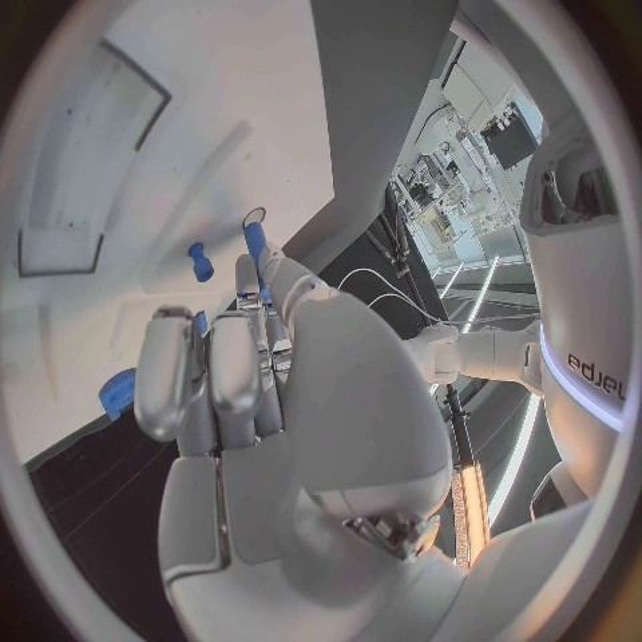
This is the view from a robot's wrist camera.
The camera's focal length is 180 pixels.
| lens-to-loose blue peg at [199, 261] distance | 105mm. |
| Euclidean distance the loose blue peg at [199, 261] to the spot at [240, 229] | 43mm. |
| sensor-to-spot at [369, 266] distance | 648mm. |
